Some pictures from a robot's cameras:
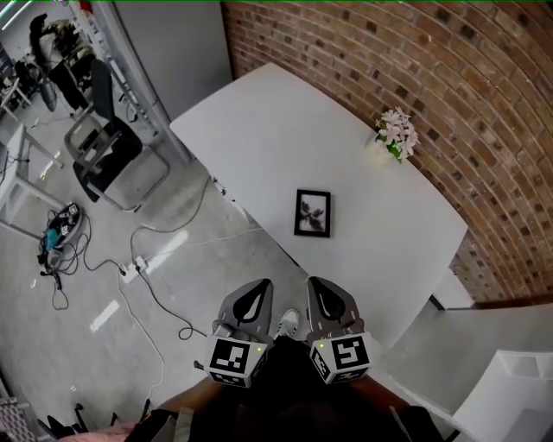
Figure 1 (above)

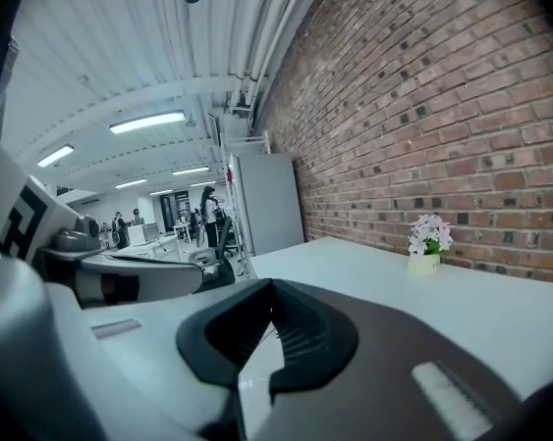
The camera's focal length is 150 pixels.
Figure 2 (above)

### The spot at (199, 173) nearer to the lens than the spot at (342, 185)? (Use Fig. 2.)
No.

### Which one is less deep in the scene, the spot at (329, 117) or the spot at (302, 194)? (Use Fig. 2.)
The spot at (329, 117).

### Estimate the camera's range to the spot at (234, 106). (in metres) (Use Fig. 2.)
1.71 m.

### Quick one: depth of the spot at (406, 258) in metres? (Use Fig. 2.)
0.51 m.

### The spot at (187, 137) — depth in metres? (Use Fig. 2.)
2.77 m.

